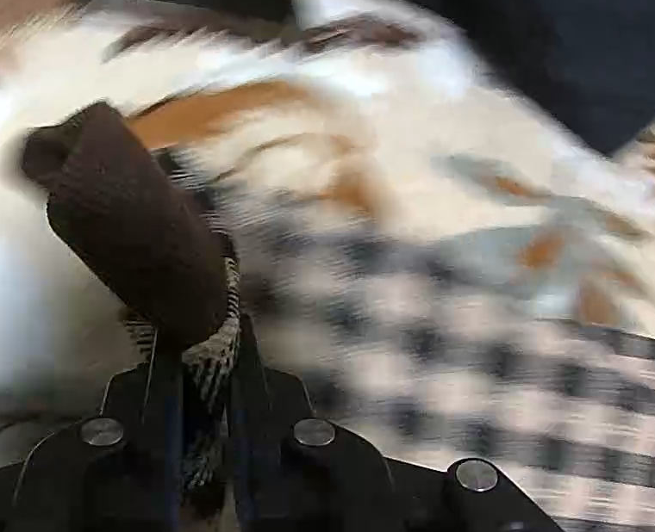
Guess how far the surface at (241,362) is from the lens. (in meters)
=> 0.10 m
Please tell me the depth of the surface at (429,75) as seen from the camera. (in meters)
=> 0.34 m
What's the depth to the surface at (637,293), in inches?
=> 11 in
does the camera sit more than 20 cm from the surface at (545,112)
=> yes
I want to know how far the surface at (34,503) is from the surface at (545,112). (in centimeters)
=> 36 cm
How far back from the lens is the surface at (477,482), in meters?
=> 0.08 m
